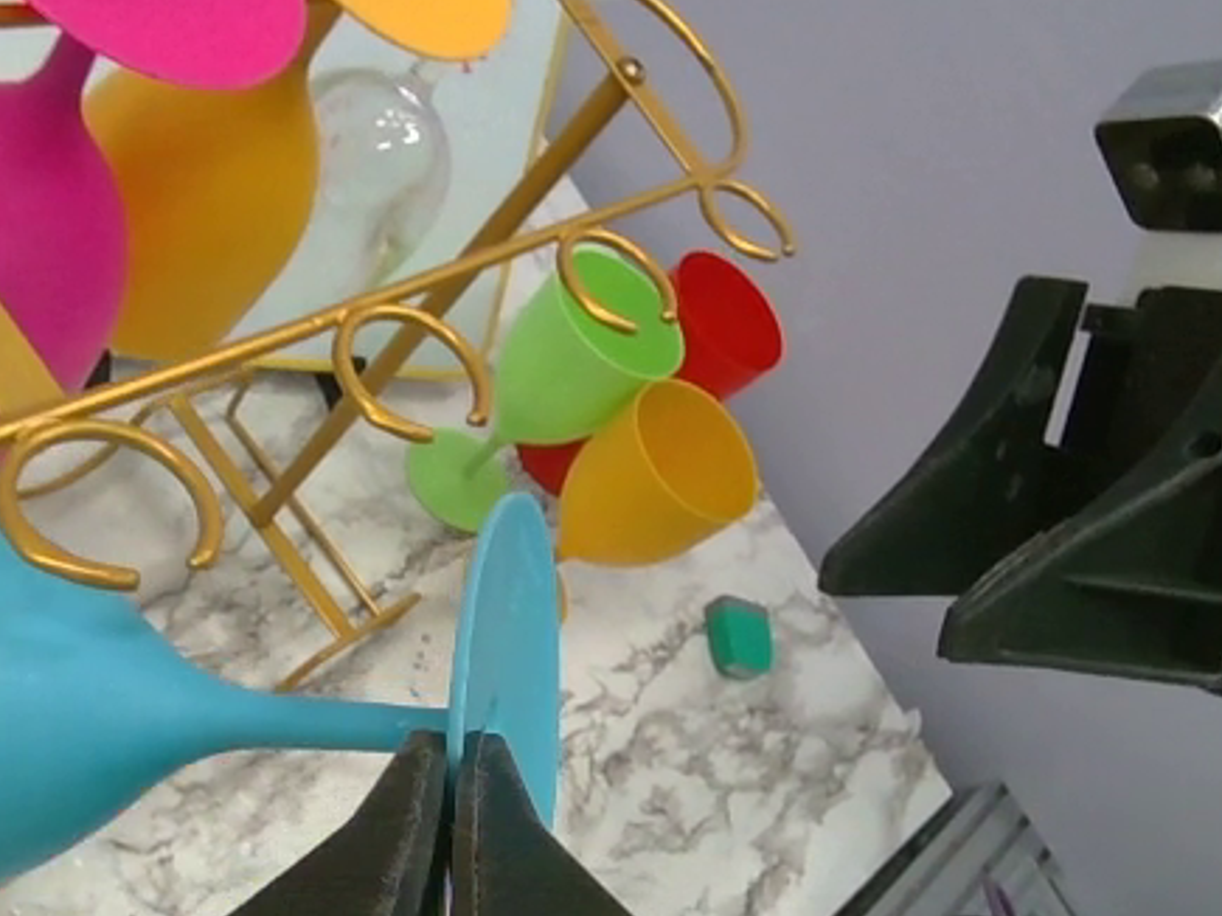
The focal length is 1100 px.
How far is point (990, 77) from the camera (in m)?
0.723
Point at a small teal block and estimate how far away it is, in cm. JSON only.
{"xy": [740, 636], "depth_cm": 75.4}
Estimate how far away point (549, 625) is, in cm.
19.3
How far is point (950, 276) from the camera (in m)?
0.780
